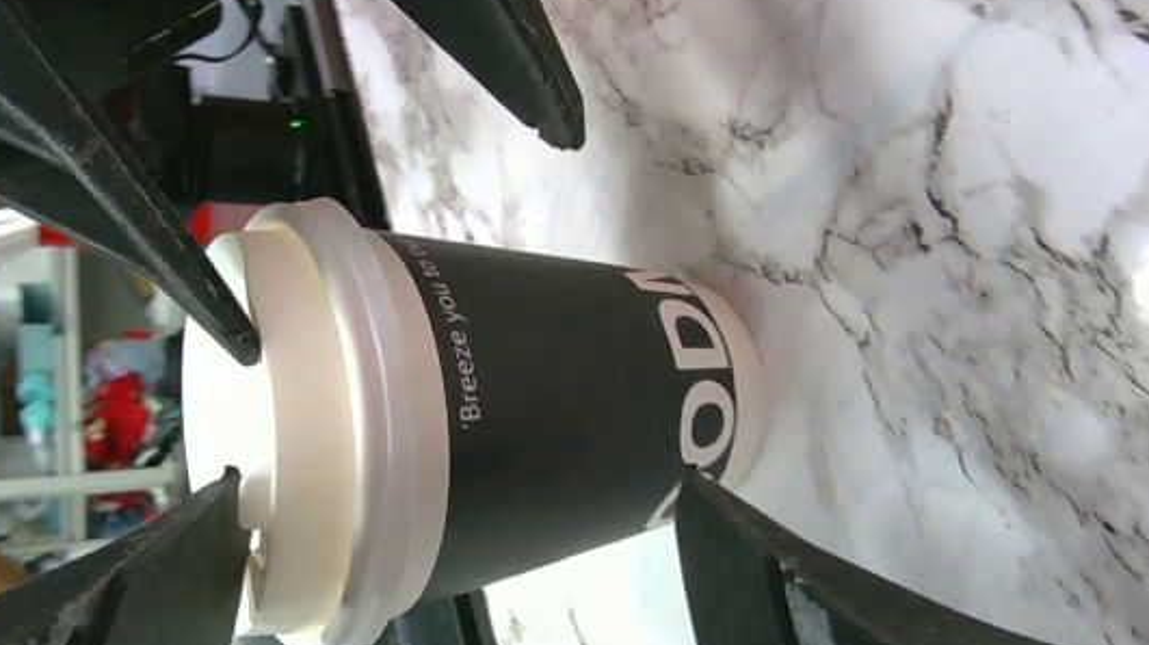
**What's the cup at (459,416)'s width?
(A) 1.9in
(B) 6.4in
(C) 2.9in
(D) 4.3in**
(C) 2.9in

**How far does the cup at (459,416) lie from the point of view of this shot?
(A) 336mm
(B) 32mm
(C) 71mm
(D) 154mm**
(D) 154mm

